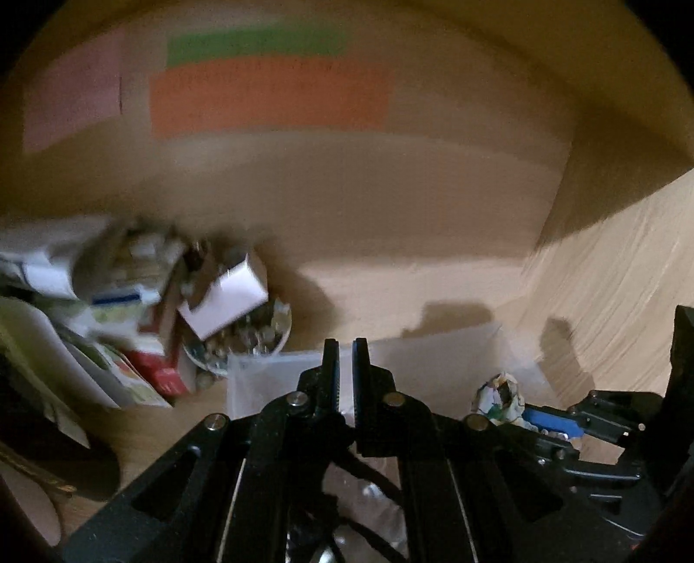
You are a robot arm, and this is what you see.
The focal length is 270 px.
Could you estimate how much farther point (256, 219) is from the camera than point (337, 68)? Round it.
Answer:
7 cm
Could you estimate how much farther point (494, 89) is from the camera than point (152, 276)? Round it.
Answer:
6 cm
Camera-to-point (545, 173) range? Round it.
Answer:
29 cm
